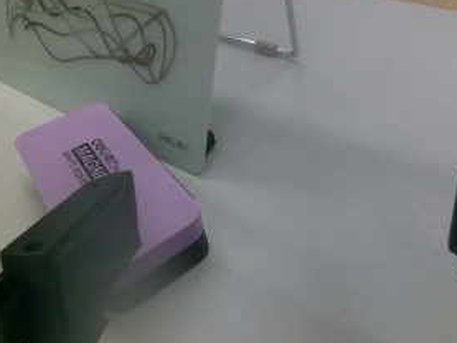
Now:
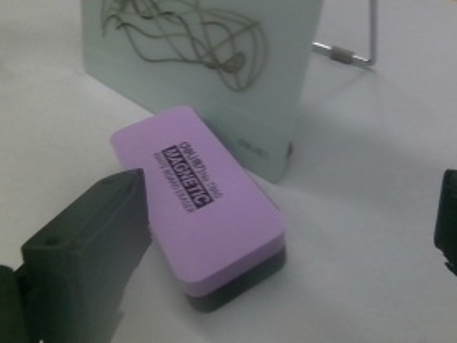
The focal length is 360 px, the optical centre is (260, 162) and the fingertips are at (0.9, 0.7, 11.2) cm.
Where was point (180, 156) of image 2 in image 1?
[92, 153]
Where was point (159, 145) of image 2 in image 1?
[69, 144]
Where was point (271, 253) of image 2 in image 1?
[188, 242]
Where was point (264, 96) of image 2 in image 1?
[178, 86]
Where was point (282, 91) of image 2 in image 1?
[195, 79]
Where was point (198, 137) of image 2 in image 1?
[112, 133]
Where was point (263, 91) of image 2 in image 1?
[176, 81]
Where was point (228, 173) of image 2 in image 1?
[142, 167]
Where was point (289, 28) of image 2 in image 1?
[195, 14]
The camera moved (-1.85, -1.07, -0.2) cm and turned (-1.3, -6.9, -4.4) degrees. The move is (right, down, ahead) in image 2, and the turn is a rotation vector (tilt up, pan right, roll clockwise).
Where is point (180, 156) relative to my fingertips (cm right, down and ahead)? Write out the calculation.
Same point in image 1: (92, 153)
Lens distortion: small
Corrected for the turn = (92, 153) rotated by (1.3, 6.9, 4.4) degrees = (143, 135)
Parallax in x = 143 − 180 = -37 px
Pixels from centre = 143 − 260 = -117 px
Depth = (focal length × move right − pixels from centre × move ahead) / parallax = (360 × (-1.85) − (-117) × (-0.2)) / (-37) = (-666 − 23.4) / (-37) = -689.4 / (-37) = 18.6 cm
Right of the camera = (x − centre x) × depth / focal length = (180 − 260) × 18.6 / 360 = -4.1 cm
Down from the camera = (y − centre y) × depth / focal length = (156 − 162) × 18.6 / 360 = -0.3 cm
From the fingertips = (right, down, depth) − fingertips = (-4.1, -0.3, 18.6) − (0.9, 0.7, 11.2) = (-5.0, -1.0, 7.4) cm
Is that point where the fingertips would close? no
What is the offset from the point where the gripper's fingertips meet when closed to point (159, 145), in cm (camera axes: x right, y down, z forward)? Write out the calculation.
Same point in image 1: (69, 144)
Lens distortion: small
Corrected for the turn = (69, 144) rotated by (1.3, 6.9, 4.4) degrees = (123, 125)
Parallax in x = 123 − 159 = -36 px
Pixels from centre = 123 − 260 = -137 px
Depth = (focal length × move right − pixels from centre × move ahead) / parallax = (360 × (-1.85) − (-137) × (-0.2)) / (-36) = (-666 − 27.4) / (-36) = -693.4 / (-36) = 19.3 cm
Right of the camera = (x − centre x) × depth / focal length = (159 − 260) × 19.3 / 360 = -5.4 cm
Down from the camera = (y − centre y) × depth / focal length = (145 − 162) × 19.3 / 360 = -0.9 cm
From the fingertips = (right, down, depth) − fingertips = (-5.4, -0.9, 19.3) − (0.9, 0.7, 11.2) = (-6.3, -1.6, 8.1) cm
Is that point where the fingertips would close? no
